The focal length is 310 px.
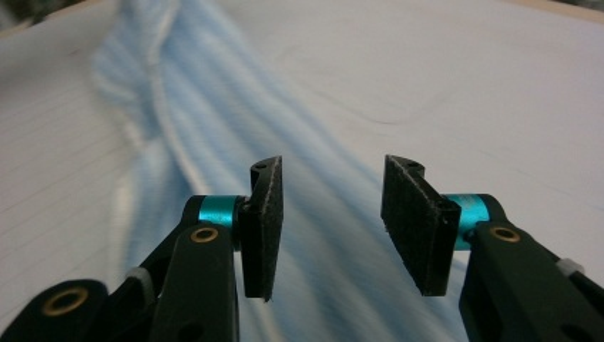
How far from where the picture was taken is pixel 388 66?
25.9 cm

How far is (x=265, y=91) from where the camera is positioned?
253mm

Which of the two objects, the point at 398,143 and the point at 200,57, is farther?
the point at 200,57

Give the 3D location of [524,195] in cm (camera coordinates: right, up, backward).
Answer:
(12.4, -1.4, -17.0)

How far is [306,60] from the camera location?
276mm

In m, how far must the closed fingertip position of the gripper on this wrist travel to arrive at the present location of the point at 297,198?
0.074

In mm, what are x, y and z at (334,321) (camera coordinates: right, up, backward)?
(15, -69, -140)

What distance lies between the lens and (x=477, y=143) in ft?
0.647

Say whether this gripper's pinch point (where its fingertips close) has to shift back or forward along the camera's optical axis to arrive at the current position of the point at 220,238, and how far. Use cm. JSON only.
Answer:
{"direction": "back", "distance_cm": 4.6}

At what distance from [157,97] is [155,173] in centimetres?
8.3

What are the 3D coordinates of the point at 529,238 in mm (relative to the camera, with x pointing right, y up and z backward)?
(48, -14, -65)

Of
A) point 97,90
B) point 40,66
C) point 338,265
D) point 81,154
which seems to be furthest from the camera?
point 40,66

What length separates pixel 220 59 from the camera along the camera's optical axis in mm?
287

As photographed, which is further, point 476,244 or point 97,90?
point 97,90

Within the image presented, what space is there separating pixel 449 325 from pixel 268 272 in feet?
0.324

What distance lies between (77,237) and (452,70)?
0.945ft

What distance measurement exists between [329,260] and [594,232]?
0.133 metres

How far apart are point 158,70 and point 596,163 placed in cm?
33.1

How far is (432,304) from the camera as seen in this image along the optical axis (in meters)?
0.140

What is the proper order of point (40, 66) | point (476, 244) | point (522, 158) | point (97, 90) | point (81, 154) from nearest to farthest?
point (476, 244) → point (522, 158) → point (81, 154) → point (97, 90) → point (40, 66)

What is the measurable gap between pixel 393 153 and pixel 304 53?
0.463 feet

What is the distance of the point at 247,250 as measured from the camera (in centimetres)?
7.6

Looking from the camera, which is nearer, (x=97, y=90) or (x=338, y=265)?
(x=338, y=265)

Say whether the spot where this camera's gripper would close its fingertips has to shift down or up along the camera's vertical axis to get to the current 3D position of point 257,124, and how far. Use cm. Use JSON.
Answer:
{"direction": "up", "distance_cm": 4.0}

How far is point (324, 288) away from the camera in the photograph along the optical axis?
15.0cm

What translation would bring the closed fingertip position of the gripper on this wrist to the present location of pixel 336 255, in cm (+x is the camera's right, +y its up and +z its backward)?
(0.9, -3.7, -4.7)

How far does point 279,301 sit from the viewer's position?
0.486ft
